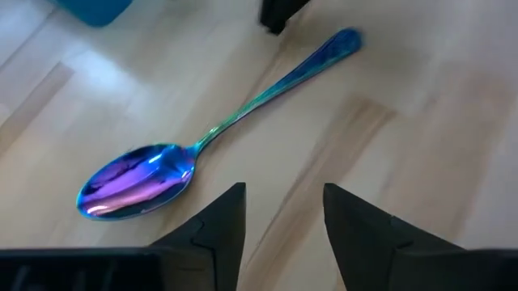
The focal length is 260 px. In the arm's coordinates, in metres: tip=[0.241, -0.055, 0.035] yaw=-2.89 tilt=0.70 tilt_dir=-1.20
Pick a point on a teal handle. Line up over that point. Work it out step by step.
Teal handle: at (342, 44)
Where the gripper would land: (287, 208)
Gap right in the picture: about 0.043 m
Gap up in the picture: about 0.110 m
Picture right, in the arm's axes = (cos(yaw), sin(yaw)) = (cos(-2.89), sin(-2.89)) = (-0.969, -0.249)
Picture up, in the arm's axes = (-sin(yaw), cos(yaw)) = (0.249, -0.969)
Move = gap right * picture right + gap up * picture up = 0.043 * (-0.969, -0.249) + 0.110 * (0.249, -0.969) = (-0.014, -0.117) m
Target = tip + move = (0.241, -0.055) + (-0.014, -0.117) = (0.227, -0.172) m
Distance to move = sqrt((-0.014)^2 + (-0.117)^2) = 0.118 m
Lined up to begin with (within 0.02 m)? 0.118 >= 0.02, so no
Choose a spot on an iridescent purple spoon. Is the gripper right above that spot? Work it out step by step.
Iridescent purple spoon: at (141, 181)
Where the gripper would land: (287, 208)
Gap right in the picture: about -0.085 m
Gap up in the picture: about 0.015 m
Picture right, in the arm's axes = (cos(yaw), sin(yaw)) = (cos(-2.89), sin(-2.89)) = (-0.969, -0.249)
Picture up, in the arm's axes = (-sin(yaw), cos(yaw)) = (0.249, -0.969)
Move = gap right * picture right + gap up * picture up = -0.085 * (-0.969, -0.249) + 0.015 * (0.249, -0.969) = (0.086, 0.007) m
Target = tip + move = (0.241, -0.055) + (0.086, 0.007) = (0.327, -0.048) m
Distance to move = sqrt(0.086^2 + 0.007^2) = 0.086 m
Lined up (within 0.02 m)? 0.086 >= 0.02, so no
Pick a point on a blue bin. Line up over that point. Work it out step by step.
Blue bin: at (98, 12)
Where the gripper would land: (287, 208)
Gap right in the picture: about -0.149 m
Gap up in the picture: about 0.159 m
Picture right, in the arm's axes = (cos(yaw), sin(yaw)) = (cos(-2.89), sin(-2.89)) = (-0.969, -0.249)
Picture up, in the arm's axes = (-sin(yaw), cos(yaw)) = (0.249, -0.969)
Move = gap right * picture right + gap up * picture up = -0.149 * (-0.969, -0.249) + 0.159 * (0.249, -0.969) = (0.184, -0.117) m
Target = tip + move = (0.241, -0.055) + (0.184, -0.117) = (0.425, -0.172) m
Distance to move = sqrt(0.184^2 + (-0.117)^2) = 0.218 m
Lined up to begin with (within 0.02 m)? 0.218 >= 0.02, so no
